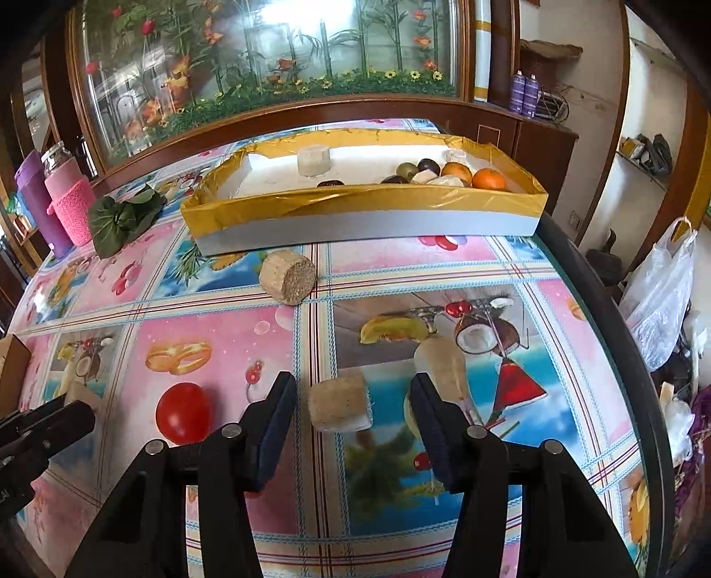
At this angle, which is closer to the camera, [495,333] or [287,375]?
[287,375]

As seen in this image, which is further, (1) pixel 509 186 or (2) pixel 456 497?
(1) pixel 509 186

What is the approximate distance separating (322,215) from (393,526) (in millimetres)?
180

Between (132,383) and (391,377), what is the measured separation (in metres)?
0.163

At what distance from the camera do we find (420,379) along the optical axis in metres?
0.103

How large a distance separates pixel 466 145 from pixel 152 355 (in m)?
0.393

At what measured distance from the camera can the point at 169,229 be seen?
0.245 meters

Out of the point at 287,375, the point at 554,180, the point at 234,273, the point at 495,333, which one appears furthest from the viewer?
the point at 554,180

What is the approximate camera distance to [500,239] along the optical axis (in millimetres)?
195

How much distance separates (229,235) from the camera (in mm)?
182

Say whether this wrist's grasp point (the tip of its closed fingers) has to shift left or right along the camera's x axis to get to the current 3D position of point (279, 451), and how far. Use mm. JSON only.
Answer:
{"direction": "left", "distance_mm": 26}

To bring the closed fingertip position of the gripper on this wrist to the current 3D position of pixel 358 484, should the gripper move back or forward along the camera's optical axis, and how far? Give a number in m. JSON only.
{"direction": "back", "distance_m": 0.031}

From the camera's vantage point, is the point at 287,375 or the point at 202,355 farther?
the point at 202,355

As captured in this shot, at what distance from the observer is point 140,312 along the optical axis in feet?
0.551

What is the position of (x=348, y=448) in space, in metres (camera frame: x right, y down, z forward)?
(-0.001, 0.063, 0.109)

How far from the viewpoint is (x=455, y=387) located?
0.406ft

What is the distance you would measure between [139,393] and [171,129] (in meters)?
1.306

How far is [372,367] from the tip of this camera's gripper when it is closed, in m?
0.012

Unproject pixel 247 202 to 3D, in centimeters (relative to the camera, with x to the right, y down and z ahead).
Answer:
(-6.8, -6.8, 15.9)

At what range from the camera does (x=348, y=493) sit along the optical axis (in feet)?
0.316

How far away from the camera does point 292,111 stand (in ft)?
2.827

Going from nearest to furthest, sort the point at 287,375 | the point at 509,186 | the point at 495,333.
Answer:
the point at 287,375
the point at 495,333
the point at 509,186

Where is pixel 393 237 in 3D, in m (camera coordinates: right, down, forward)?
(0.031, -0.052, 0.198)

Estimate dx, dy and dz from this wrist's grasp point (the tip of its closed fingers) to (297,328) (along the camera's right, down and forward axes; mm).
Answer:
(-31, -24, 22)

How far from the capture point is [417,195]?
0.164m

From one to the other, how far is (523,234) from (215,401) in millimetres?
256

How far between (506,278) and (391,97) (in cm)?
108.3
